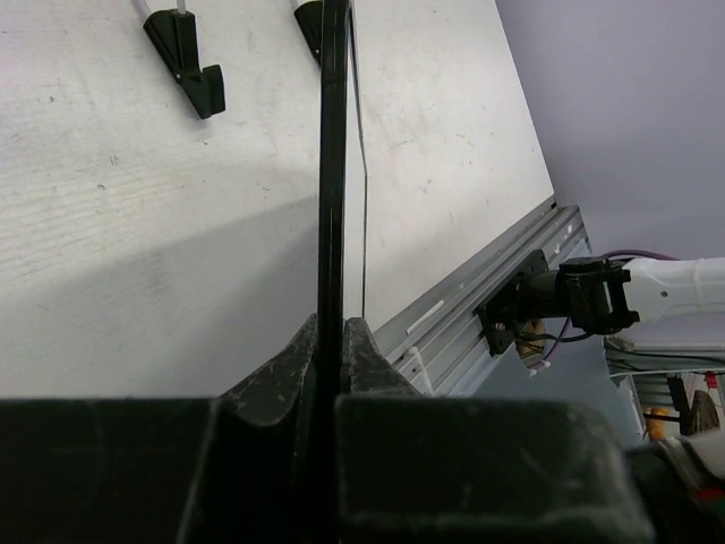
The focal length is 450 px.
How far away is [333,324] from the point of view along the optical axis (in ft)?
0.326

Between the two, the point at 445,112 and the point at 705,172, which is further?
the point at 705,172

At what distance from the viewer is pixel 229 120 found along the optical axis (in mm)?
339

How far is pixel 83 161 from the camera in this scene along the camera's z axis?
10.49 inches

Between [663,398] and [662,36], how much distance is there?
814 millimetres

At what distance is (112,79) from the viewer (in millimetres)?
284

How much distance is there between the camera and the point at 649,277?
454mm

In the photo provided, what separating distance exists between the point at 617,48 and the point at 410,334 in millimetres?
557

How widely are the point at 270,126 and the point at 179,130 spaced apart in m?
0.079

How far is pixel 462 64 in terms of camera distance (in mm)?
591

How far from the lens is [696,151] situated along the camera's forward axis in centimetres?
64.8

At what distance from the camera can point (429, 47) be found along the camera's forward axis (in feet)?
1.784

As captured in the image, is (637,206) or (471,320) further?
(637,206)

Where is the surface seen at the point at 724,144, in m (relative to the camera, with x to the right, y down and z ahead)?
(0.527, -0.187, 0.626)

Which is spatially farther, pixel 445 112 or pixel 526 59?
pixel 526 59

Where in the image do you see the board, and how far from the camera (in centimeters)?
(331, 170), 9.2 centimeters

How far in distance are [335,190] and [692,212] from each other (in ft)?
2.612

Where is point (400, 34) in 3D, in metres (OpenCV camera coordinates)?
(0.053, -0.277, 0.506)
